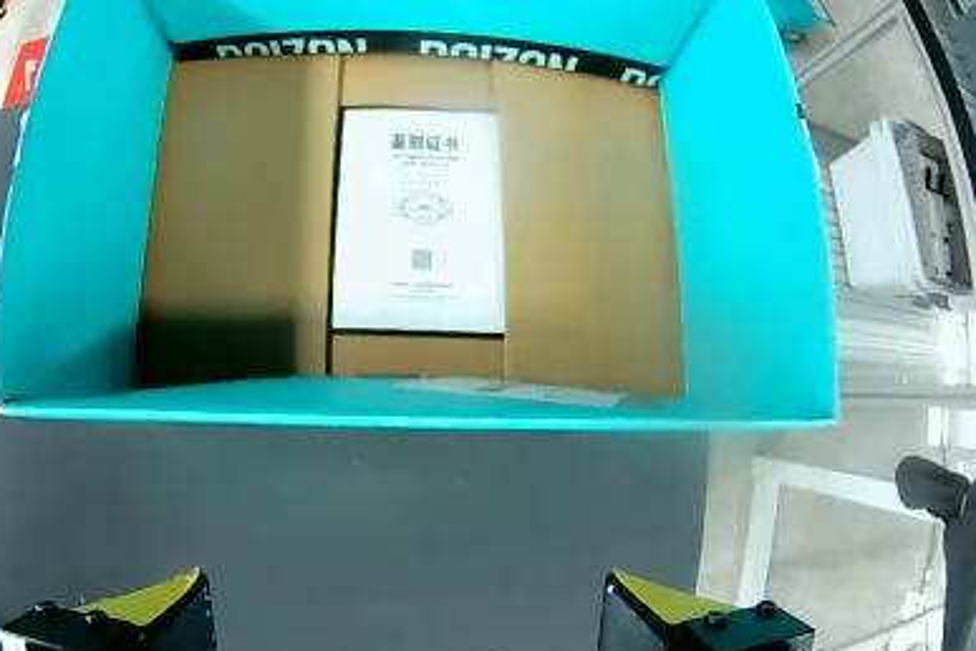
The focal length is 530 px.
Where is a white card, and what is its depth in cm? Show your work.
Position in the image: (417, 187)
Edges: (336, 220), (500, 220)
Size in the image = 500 - 336 = 164 px
Actual size: about 11.1 cm
Depth = focal length * actual size / size in the image = 530 * 11.1 / 164 = 35.9 cm
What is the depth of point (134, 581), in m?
0.35
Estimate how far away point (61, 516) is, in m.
0.35
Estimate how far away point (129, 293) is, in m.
0.32
